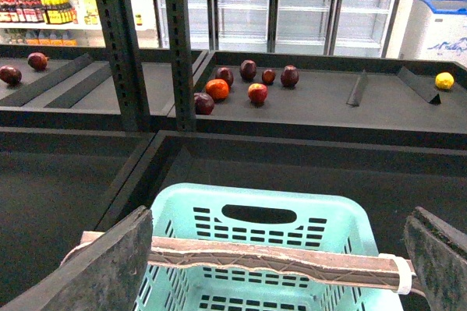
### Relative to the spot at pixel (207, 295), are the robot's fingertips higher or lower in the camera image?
The robot's fingertips are higher in the camera image.

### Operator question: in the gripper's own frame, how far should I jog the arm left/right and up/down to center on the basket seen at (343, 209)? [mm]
The sideways and vertical offset from the gripper's axis to the basket seen at (343, 209) is 120 mm right and 211 mm down.

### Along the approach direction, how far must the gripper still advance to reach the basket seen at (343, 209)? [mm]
Along the tool axis, the basket seen at (343, 209) sits beyond the tool tip by 247 mm.

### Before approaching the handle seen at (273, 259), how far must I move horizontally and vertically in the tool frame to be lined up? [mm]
To line the gripper up with the handle seen at (273, 259) in its own frame, it should move 8 mm right and 102 mm down.

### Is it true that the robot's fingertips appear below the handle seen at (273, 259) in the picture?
No.

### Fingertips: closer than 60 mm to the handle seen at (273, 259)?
no

